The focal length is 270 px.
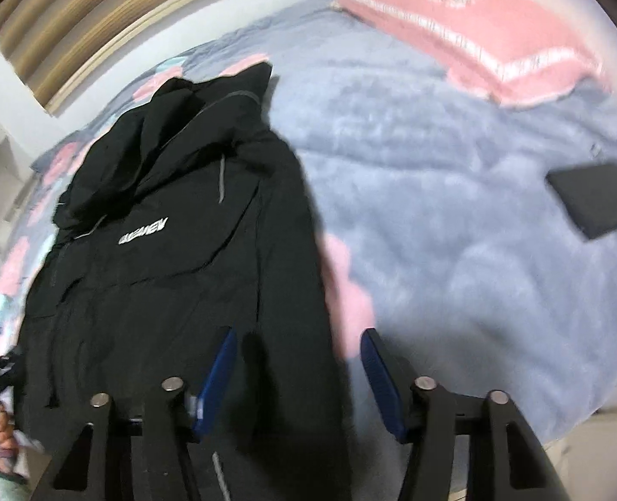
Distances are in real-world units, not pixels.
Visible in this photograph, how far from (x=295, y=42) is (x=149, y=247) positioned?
58.2 centimetres

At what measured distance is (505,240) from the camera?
15.4 centimetres

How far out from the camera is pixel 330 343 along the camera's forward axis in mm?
146

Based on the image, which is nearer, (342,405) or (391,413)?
(391,413)

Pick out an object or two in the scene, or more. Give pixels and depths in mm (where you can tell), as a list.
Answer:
- pink pillow (472, 35)
- black hooded jacket (179, 254): 201 mm

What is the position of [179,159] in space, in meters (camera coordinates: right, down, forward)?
(-0.149, -0.108, 0.272)

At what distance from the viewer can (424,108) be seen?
0.808ft

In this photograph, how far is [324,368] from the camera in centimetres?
13.8

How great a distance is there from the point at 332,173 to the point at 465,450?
0.23 meters

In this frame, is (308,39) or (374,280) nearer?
(374,280)

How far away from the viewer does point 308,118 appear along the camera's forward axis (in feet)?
0.93

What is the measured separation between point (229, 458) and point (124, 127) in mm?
423

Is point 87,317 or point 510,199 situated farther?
point 87,317

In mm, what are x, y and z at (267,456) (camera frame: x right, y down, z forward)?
(-22, 115, 114)

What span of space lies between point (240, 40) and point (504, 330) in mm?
950

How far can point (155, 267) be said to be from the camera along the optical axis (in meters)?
0.20

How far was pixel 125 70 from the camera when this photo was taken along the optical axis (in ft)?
2.33

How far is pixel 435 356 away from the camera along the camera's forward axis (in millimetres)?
133
